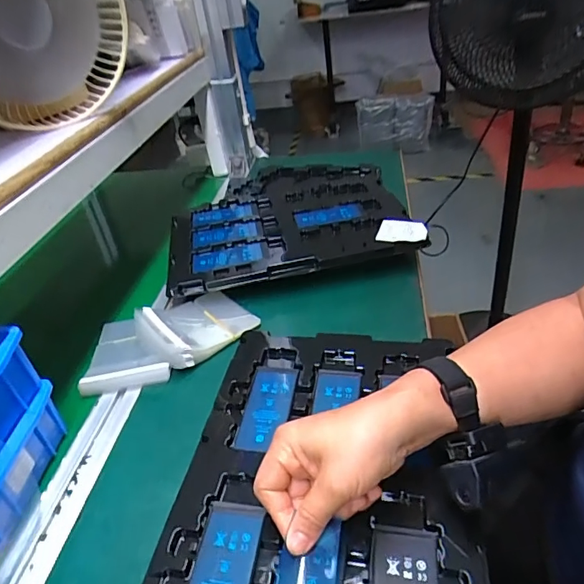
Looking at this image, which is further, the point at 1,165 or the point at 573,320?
the point at 1,165

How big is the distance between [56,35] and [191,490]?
0.47 meters

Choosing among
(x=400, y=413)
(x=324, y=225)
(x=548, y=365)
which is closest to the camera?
(x=400, y=413)

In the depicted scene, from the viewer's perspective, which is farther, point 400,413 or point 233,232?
point 233,232

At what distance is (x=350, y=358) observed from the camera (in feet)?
1.58

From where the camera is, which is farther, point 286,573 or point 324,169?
point 324,169

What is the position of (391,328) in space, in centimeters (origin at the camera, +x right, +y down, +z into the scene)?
(11.0, 4.0, 51.9)

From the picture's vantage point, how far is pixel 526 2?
76.8 cm

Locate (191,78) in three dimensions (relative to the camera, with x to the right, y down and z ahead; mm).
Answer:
(-167, -356, 778)

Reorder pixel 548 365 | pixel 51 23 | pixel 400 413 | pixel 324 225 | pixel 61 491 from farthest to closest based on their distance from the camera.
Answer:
pixel 324 225, pixel 51 23, pixel 61 491, pixel 548 365, pixel 400 413

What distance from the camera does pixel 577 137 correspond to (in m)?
2.31

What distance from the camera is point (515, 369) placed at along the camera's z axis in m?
0.36

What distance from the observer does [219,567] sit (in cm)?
33.0

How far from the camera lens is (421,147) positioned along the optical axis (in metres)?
2.68

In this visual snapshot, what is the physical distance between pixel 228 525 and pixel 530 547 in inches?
13.00

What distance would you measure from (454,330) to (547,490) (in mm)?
637

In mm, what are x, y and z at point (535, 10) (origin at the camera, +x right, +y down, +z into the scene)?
(398, -461, 767)

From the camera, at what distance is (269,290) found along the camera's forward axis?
58.0cm

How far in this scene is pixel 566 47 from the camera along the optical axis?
0.82 meters

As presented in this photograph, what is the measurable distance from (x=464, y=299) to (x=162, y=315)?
193.5cm

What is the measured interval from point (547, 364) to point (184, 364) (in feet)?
1.10

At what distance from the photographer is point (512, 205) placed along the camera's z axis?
120.2 centimetres

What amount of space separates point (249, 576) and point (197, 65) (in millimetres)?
750
